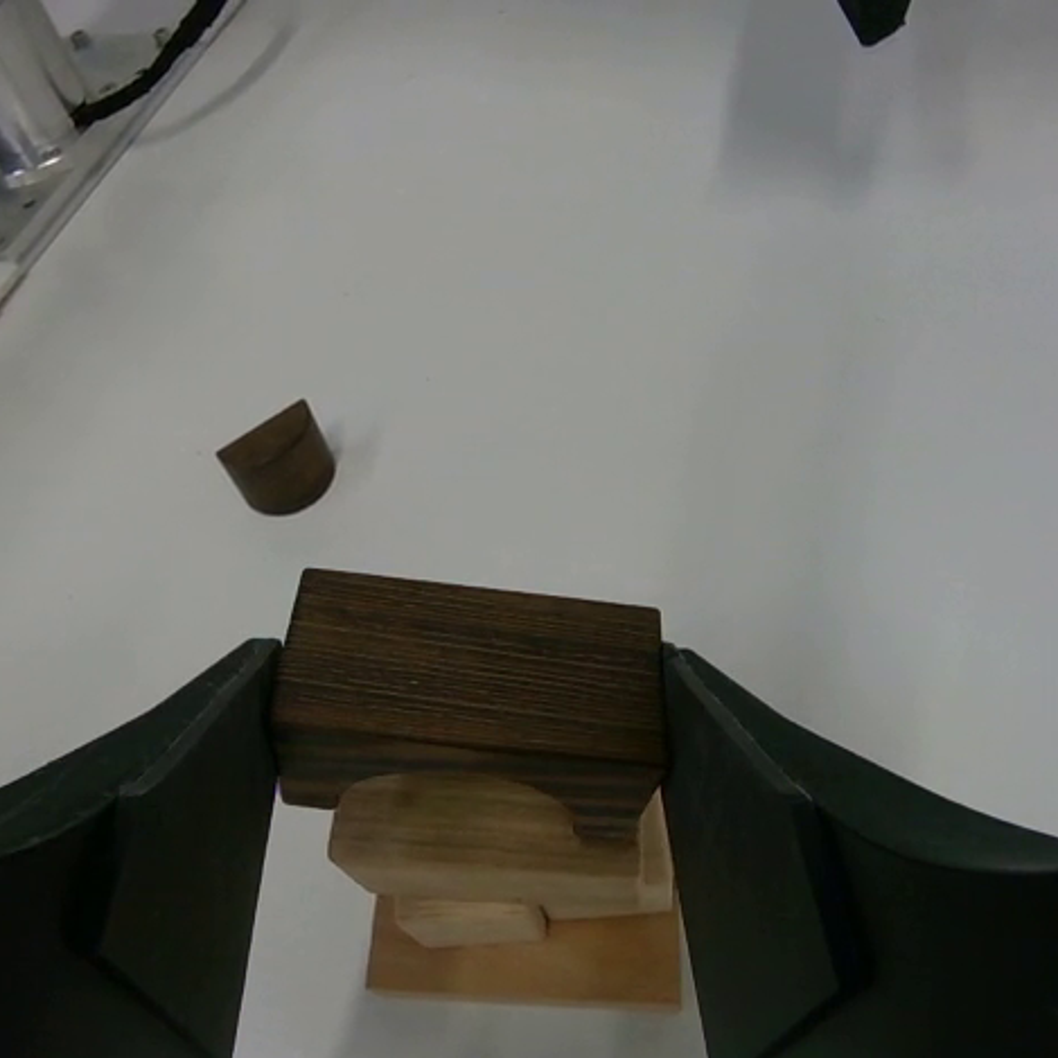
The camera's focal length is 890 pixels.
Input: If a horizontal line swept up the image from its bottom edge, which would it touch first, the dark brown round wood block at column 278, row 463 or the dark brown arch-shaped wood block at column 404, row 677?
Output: The dark brown arch-shaped wood block
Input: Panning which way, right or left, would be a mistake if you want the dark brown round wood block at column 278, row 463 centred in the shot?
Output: Right
